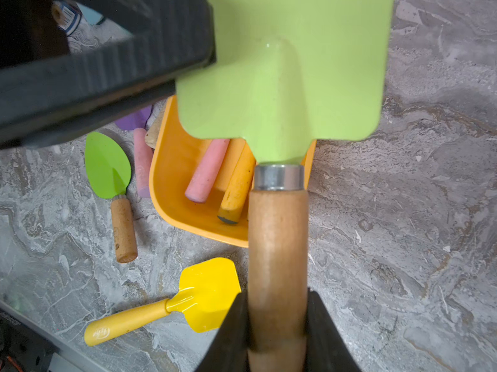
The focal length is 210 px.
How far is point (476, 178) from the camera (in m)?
0.210
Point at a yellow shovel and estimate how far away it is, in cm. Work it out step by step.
Location: (209, 285)
Opposite edges: (84, 337), (239, 285)
Span in pixels = sqrt((239 - 84)**2 + (337 - 285)**2) = 163 px
Real span ~ 19.7 cm
Depth = focal length * real span / span in pixels = 210 * 19.7 / 163 = 25.4 cm
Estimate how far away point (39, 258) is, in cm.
33.7
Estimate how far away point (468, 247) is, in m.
0.204
